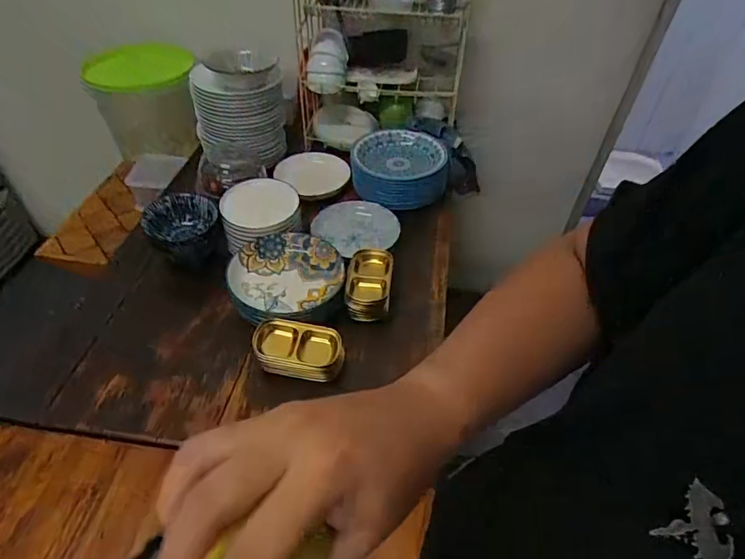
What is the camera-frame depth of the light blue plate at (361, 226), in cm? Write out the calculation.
Opposite edges: (312, 235), (395, 216)
Actual size across the view ≈ 20.4 cm
Size in the image = √((395 − 312)² + (235 − 216)²) = 85 px
Focal length ≈ 460 px
Depth = focal length × actual size ÷ size in the image = 460 × 20.4 ÷ 85 = 110.4 cm
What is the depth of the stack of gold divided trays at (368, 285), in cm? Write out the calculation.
Opposite edges: (371, 248), (364, 322)
Actual size across the view ≈ 15.1 cm
Size in the image = √((371 − 364)² + (322 − 248)²) = 74 px
Depth = focal length × actual size ÷ size in the image = 460 × 15.1 ÷ 74 = 93.9 cm
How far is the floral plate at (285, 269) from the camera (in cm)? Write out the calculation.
Opposite edges: (226, 274), (345, 274)
Actual size across the view ≈ 24.2 cm
Size in the image = 345 − 226 = 119 px
Depth = focal length × actual size ÷ size in the image = 460 × 24.2 ÷ 119 = 93.5 cm
